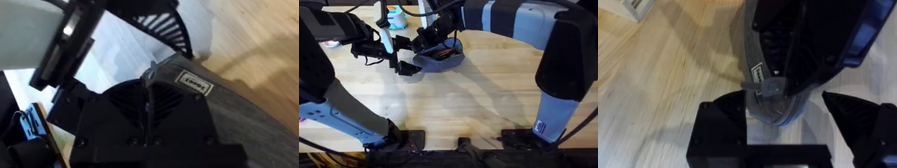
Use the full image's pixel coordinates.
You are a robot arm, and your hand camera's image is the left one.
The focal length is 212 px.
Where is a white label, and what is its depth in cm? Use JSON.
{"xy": [194, 82], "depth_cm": 21.9}
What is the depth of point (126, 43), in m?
0.324
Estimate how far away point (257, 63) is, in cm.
22.9
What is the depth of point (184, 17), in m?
0.273
